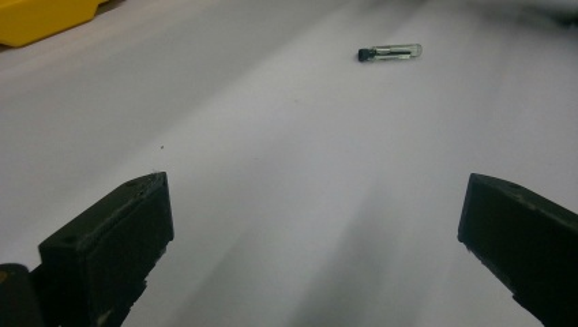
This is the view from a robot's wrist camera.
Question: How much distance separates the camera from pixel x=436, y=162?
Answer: about 17.3 cm

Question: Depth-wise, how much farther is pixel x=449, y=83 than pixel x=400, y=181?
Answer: about 5.8 cm

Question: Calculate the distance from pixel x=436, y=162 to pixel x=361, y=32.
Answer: about 13.2 cm

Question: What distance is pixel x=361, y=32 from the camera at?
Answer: about 24.4 cm

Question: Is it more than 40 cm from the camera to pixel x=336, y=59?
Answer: no

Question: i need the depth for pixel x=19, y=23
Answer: about 17.4 cm

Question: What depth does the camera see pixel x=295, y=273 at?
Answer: about 12.6 cm

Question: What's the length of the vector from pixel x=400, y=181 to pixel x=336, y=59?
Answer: about 10.7 cm

